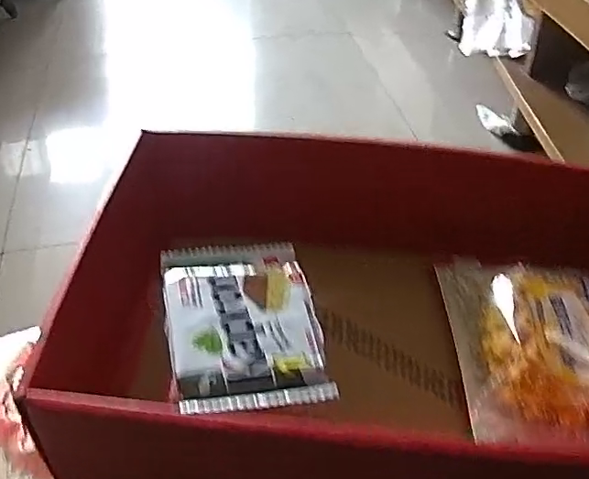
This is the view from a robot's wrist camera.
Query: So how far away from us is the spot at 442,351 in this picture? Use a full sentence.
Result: Seen from the camera, the spot at 442,351 lies at a depth of 32.0 cm.
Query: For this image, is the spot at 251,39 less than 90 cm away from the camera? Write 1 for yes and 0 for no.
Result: 0
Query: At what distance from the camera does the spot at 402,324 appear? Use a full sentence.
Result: Seen from the camera, the spot at 402,324 lies at a depth of 33.2 cm.
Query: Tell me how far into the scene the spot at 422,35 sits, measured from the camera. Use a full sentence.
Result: The camera sees the spot at 422,35 at a depth of 132.1 cm.
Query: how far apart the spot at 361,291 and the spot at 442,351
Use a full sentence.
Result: The distance separating the spot at 361,291 and the spot at 442,351 is roughly 5.3 cm.
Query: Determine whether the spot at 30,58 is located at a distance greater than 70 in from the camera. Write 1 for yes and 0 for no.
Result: 0
